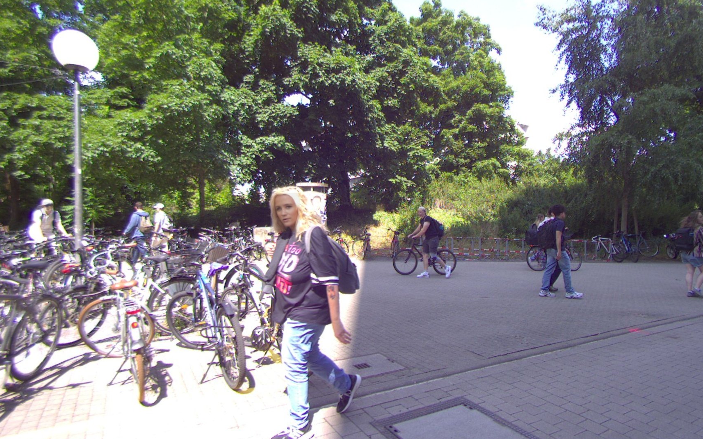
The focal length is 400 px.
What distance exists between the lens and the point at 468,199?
1929 centimetres

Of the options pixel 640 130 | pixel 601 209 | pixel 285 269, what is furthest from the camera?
pixel 601 209

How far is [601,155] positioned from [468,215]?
20.4 feet

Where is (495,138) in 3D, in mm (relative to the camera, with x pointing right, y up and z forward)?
(10644, 5756, 29575)

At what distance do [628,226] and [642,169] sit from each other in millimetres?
5063

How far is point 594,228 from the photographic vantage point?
18.1m

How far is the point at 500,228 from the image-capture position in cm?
1768

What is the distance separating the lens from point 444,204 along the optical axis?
865 inches

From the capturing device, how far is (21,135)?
51.6 feet

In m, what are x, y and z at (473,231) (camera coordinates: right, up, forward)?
(5.44, -0.50, 17.88)

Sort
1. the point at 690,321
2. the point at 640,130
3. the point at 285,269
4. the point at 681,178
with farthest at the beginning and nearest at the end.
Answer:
the point at 681,178
the point at 640,130
the point at 690,321
the point at 285,269

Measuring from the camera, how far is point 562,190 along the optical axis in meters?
19.4

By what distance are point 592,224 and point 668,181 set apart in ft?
14.2

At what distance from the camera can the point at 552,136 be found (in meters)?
18.9

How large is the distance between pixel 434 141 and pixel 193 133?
17.6 meters

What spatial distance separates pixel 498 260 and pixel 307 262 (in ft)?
41.2

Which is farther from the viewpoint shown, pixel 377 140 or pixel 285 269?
pixel 377 140

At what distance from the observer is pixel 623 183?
51.9 feet

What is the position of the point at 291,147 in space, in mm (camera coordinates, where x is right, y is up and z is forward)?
(-2311, 2675, 15632)

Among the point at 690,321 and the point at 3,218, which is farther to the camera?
the point at 3,218

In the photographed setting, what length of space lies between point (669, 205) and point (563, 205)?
5.50 m

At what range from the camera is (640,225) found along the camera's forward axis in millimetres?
18355

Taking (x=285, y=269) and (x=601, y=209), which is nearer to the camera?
(x=285, y=269)
